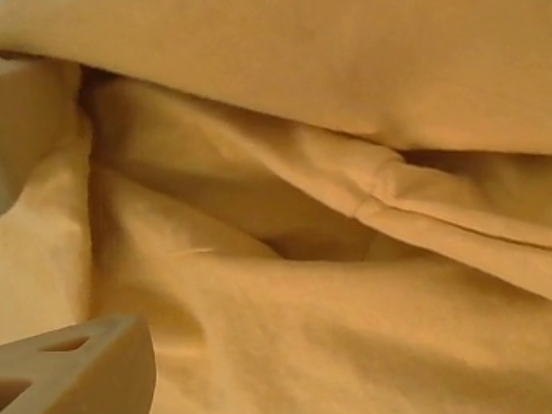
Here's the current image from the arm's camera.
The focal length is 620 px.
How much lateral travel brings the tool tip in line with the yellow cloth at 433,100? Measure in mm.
17 to the right
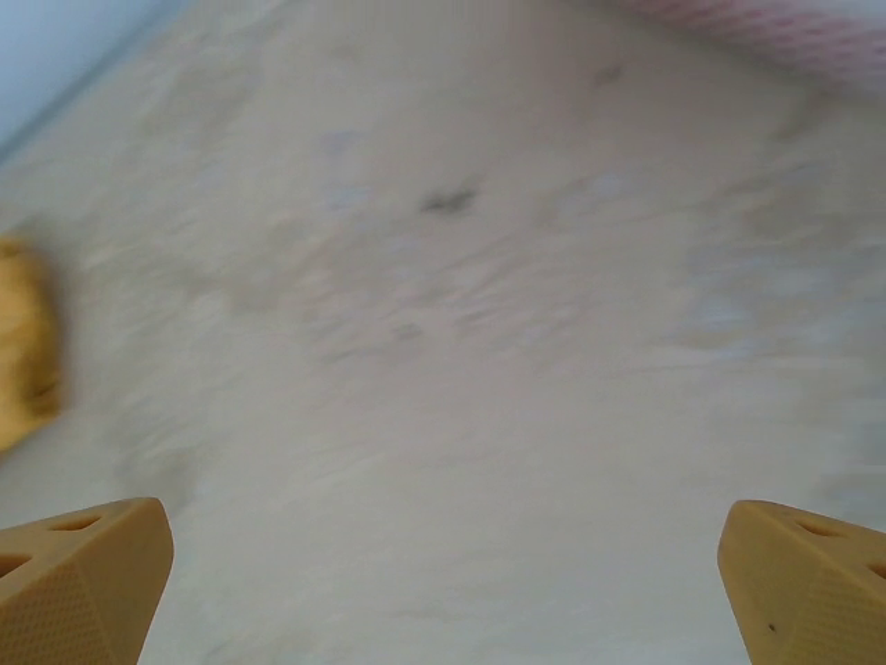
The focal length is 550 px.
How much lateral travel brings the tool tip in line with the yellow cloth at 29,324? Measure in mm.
315 to the left
